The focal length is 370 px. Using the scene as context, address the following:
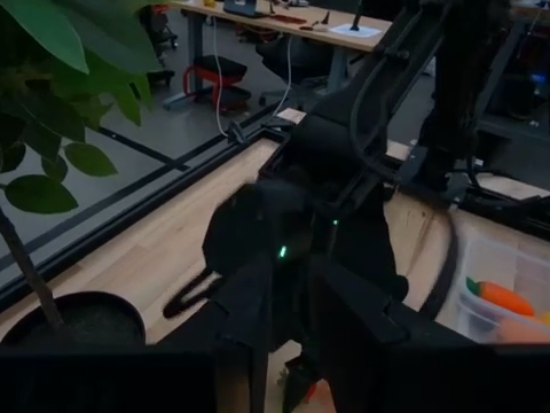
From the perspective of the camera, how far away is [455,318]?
1.602 ft

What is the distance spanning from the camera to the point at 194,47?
302.6 cm

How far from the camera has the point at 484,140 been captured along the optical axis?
8.657 ft

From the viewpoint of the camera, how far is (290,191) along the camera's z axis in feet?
0.879

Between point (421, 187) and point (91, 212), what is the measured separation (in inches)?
66.40

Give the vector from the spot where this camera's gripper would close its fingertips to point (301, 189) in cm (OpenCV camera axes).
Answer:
(1.5, -3.3, 17.2)

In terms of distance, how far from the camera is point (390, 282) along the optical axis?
0.516m

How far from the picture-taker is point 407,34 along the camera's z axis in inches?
13.54

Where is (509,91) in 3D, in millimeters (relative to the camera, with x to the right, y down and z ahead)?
(1541, -758, 2508)

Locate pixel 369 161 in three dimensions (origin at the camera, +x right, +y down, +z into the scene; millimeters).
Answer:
(73, -35, 293)

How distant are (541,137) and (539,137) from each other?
0.018 metres

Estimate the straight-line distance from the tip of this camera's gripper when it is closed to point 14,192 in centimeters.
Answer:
13.5

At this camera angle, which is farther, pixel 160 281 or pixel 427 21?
pixel 160 281

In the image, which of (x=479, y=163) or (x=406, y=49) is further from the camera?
(x=479, y=163)

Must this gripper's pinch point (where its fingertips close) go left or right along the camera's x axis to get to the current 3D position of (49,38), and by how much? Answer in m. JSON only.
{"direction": "left", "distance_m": 0.063}

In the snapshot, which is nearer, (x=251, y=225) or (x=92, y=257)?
(x=251, y=225)

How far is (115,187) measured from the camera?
2.052 meters

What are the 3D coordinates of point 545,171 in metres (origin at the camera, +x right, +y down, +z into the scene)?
(1.881, -0.242, 2.653)

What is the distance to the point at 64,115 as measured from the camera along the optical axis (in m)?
0.129

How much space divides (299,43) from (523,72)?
4.970ft

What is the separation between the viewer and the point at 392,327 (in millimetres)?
64

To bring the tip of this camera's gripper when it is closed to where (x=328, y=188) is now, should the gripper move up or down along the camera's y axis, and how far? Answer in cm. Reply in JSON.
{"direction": "up", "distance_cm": 3.4}

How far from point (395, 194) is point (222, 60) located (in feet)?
8.552

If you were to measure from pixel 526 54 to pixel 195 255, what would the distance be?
2.990 m

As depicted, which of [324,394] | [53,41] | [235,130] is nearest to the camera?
[53,41]

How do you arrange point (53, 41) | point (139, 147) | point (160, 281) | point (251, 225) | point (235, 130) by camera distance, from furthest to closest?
point (139, 147), point (235, 130), point (160, 281), point (251, 225), point (53, 41)

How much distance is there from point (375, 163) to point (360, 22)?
2485 mm
